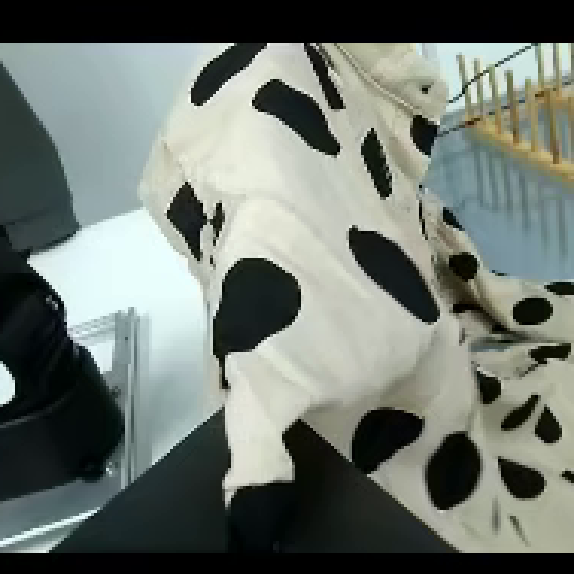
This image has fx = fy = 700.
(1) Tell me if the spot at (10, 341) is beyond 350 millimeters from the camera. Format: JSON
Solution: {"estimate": true}
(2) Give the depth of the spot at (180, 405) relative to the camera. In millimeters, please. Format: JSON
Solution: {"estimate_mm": 631}
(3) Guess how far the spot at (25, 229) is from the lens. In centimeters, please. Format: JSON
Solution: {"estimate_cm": 100.3}
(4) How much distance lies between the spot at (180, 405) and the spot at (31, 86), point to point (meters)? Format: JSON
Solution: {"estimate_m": 0.594}
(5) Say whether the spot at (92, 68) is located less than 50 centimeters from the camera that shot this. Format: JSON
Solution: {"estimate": false}
